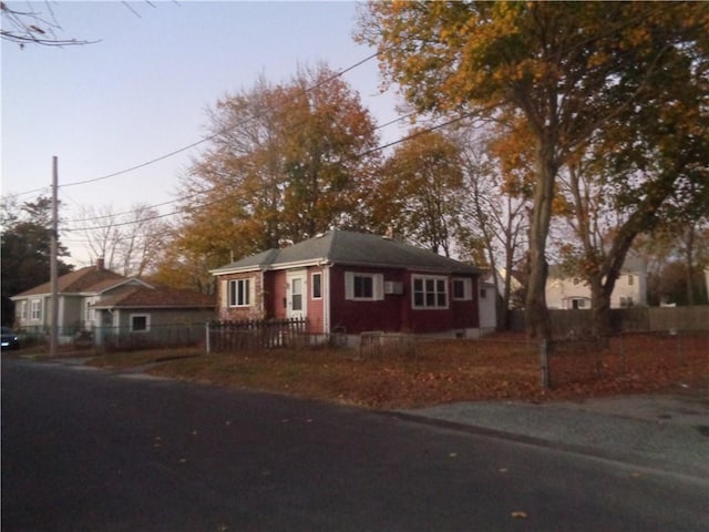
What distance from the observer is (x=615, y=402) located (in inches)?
471

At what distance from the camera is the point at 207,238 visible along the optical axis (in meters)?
39.1

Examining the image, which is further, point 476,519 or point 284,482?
point 284,482

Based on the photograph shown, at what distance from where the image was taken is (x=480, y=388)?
13.4 metres

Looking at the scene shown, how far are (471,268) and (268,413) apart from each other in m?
23.1

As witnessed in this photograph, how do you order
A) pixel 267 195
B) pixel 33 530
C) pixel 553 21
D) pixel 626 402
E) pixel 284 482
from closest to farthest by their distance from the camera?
pixel 33 530, pixel 284 482, pixel 626 402, pixel 553 21, pixel 267 195

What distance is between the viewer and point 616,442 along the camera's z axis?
902 centimetres

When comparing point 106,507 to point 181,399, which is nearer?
point 106,507

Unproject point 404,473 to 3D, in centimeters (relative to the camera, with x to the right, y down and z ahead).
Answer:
(57, 234, 732)

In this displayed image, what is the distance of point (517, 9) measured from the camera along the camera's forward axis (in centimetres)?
1359

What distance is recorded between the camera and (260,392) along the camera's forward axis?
1487cm

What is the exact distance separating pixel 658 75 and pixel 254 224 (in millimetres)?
24967

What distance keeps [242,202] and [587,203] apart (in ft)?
63.9

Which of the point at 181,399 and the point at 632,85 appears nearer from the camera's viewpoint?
the point at 181,399

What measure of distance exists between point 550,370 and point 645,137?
10197 mm

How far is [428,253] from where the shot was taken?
33656mm

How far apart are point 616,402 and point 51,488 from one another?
374 inches

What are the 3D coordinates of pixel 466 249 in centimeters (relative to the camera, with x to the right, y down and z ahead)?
(762, -109, 4412)

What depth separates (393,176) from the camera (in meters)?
41.2

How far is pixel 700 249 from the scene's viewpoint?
162ft

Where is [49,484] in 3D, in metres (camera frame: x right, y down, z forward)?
(-3.30, 2.37, 7.04)

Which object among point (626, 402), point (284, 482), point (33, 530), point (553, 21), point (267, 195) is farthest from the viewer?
point (267, 195)

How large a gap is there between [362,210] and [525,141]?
765 inches
